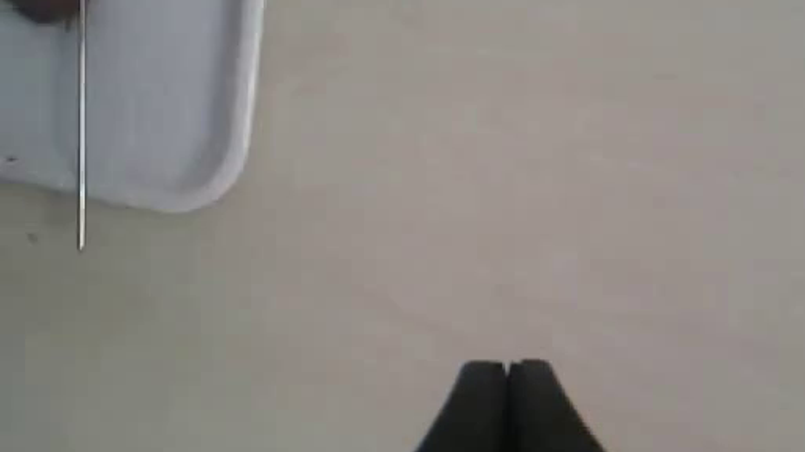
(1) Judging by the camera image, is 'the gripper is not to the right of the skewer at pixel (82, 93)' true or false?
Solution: False.
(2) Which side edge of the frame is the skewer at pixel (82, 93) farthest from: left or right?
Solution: Right.
